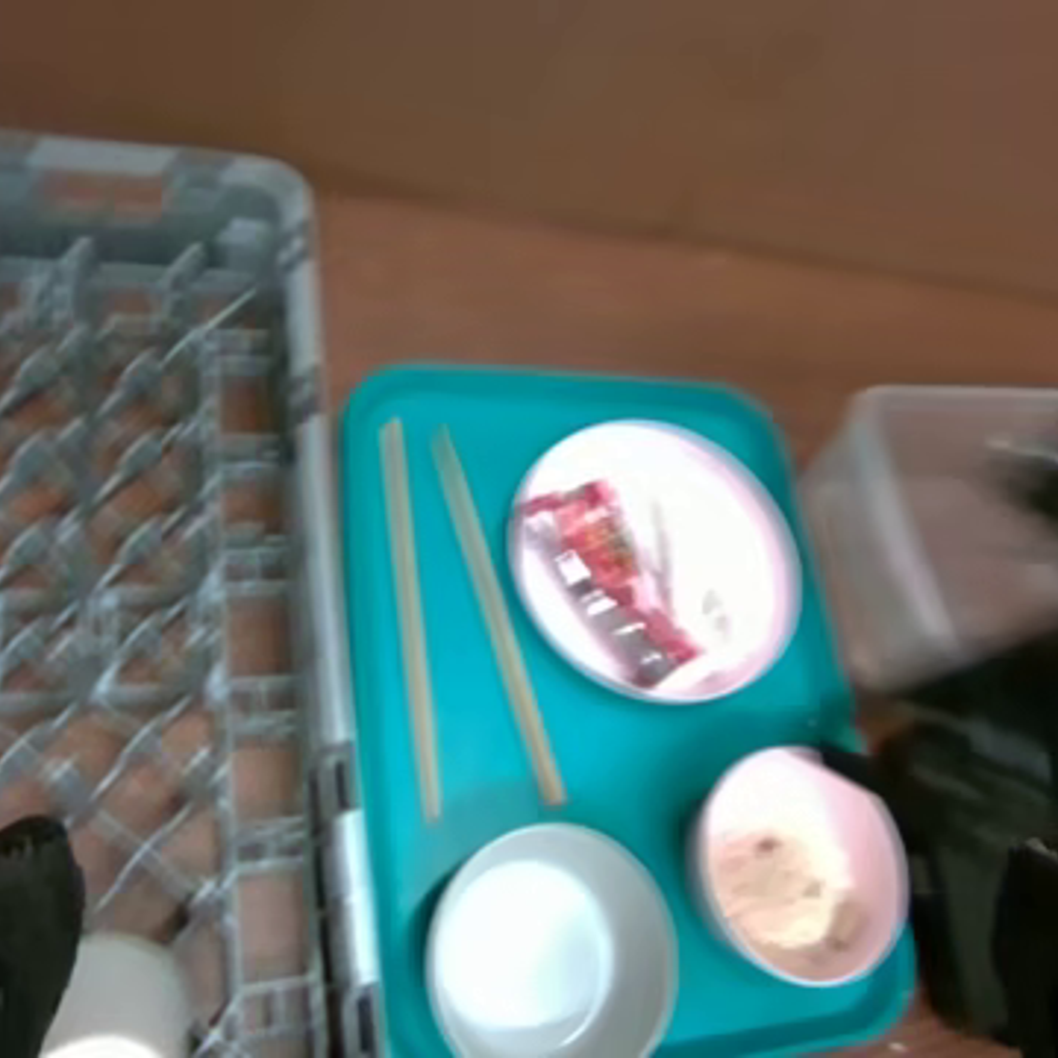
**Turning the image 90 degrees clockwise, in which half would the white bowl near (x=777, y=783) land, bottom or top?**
bottom

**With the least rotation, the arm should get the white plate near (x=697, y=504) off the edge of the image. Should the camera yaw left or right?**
left

